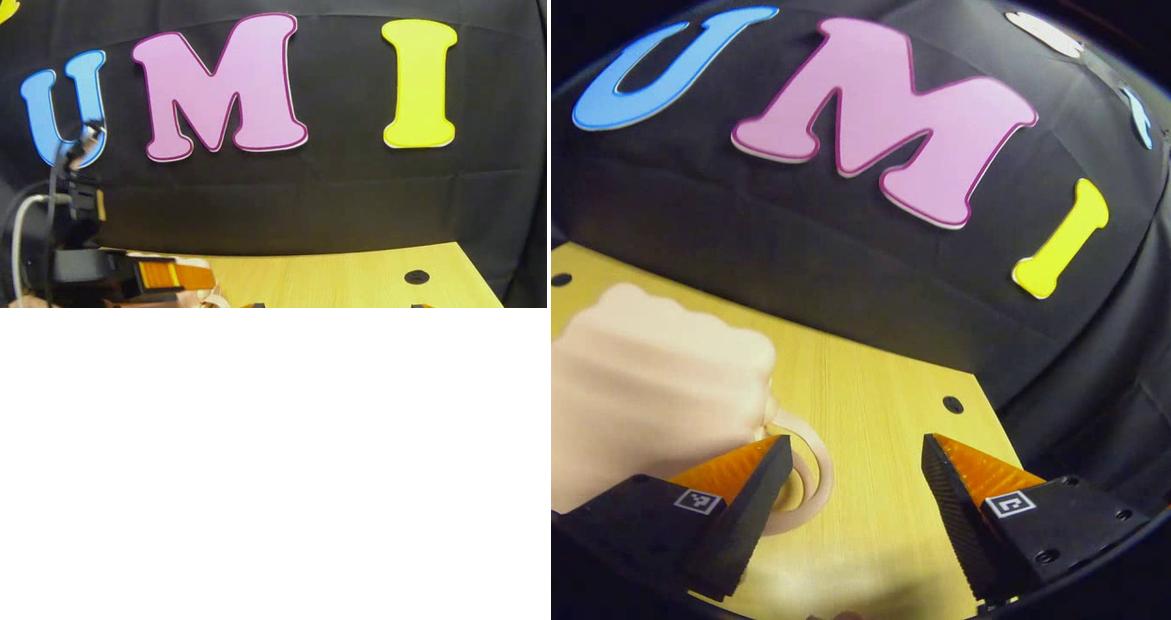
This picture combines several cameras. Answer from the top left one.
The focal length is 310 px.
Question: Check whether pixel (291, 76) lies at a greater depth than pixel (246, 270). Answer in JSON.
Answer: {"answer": false}

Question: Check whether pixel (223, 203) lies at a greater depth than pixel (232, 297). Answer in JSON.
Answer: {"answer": true}

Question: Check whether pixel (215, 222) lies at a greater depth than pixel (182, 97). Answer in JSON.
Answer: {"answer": true}

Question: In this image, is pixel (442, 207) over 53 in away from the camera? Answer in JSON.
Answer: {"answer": false}

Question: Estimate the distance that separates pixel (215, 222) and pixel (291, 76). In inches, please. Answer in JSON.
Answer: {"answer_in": 16.4}

